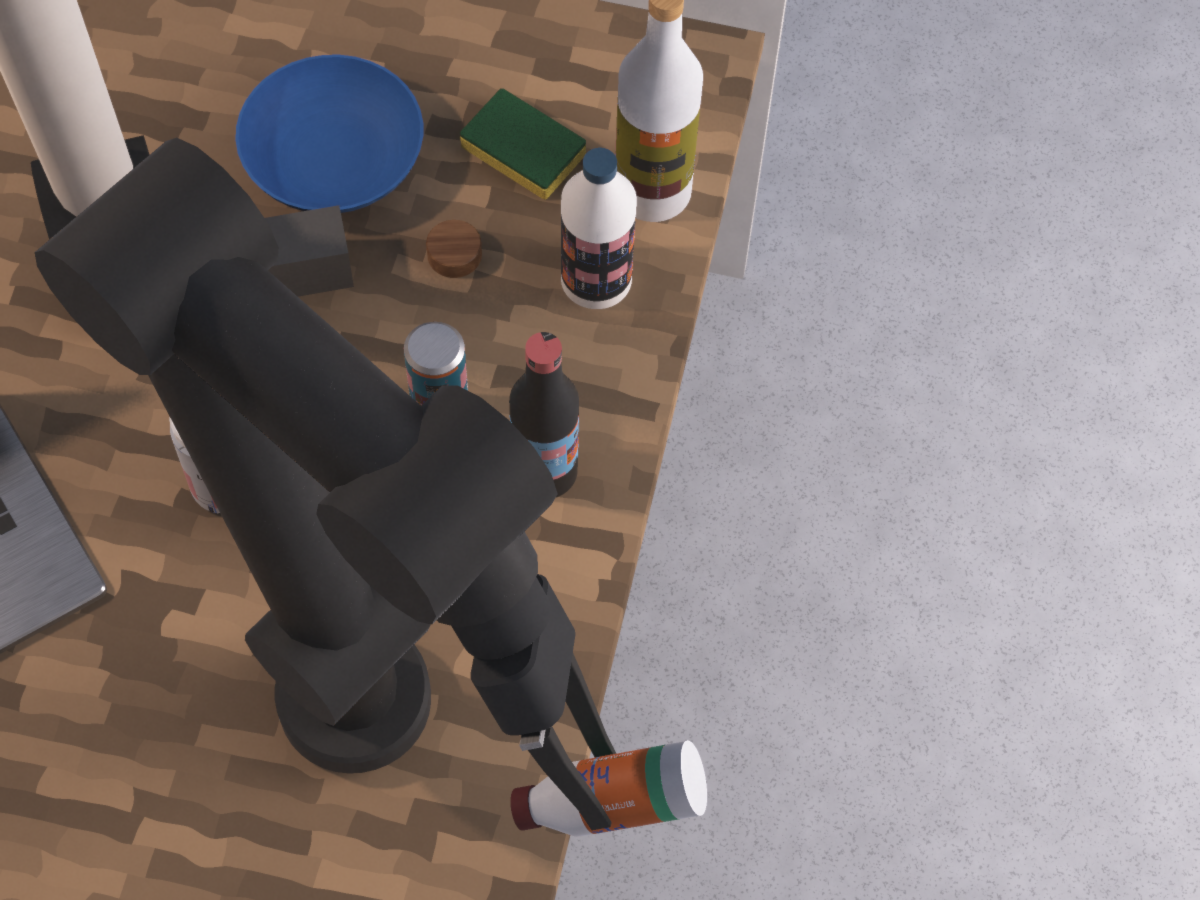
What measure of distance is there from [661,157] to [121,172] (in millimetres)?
494

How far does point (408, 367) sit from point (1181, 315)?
126.6 centimetres

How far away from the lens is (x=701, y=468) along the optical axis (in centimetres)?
267.4

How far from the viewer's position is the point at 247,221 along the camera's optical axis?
4.359ft

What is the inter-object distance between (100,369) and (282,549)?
1.780ft

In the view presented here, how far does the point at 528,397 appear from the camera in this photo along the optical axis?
183.9cm

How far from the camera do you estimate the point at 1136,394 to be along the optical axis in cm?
273.0

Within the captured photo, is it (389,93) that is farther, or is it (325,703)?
(389,93)

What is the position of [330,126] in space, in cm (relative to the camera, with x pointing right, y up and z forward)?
(-26.6, 31.9, 215.3)

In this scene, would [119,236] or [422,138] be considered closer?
[119,236]

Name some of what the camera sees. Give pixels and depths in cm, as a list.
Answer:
- block (311,251): 202.3 cm
- bottle (597,232): 194.9 cm

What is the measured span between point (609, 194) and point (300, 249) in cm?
30.4

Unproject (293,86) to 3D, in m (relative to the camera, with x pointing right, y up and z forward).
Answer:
(-0.301, 0.357, 2.147)

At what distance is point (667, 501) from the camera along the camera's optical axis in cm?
265.4

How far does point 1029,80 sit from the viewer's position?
115.67 inches

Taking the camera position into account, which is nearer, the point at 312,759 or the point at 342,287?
the point at 312,759

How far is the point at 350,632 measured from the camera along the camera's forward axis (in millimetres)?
1686

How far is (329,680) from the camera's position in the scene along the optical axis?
169.3 centimetres
